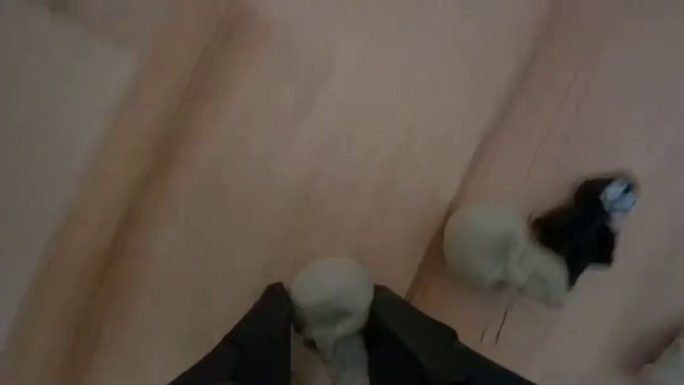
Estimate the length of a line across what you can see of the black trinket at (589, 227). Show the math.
Physical size: about 2.7 cm
Endpoints: (554, 251), (636, 197)
Size in the image = sqrt((636 - 554)^2 + (251 - 197)^2) = 98 px
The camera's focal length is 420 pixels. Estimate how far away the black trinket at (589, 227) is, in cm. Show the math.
Depth = focal length * physical size / size in the image = 420 * 2.7 / 98 = 11.6 cm
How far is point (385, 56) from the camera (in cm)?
11.5
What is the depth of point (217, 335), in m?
0.114
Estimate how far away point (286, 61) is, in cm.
11.3
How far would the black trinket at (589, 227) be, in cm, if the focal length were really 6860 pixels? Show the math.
Depth = focal length * physical size / size in the image = 6860 * 2.7 / 98 = 189.0 cm
